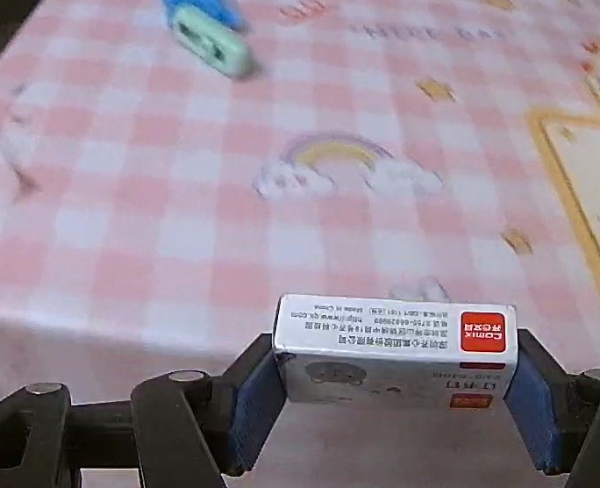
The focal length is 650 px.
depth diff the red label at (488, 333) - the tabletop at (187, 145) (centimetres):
-23.0
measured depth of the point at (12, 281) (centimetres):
27.7
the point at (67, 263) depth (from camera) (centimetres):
29.0
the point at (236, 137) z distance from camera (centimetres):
36.9
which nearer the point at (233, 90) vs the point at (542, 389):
point at (542, 389)
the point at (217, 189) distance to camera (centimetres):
33.8
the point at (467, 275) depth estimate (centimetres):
32.1
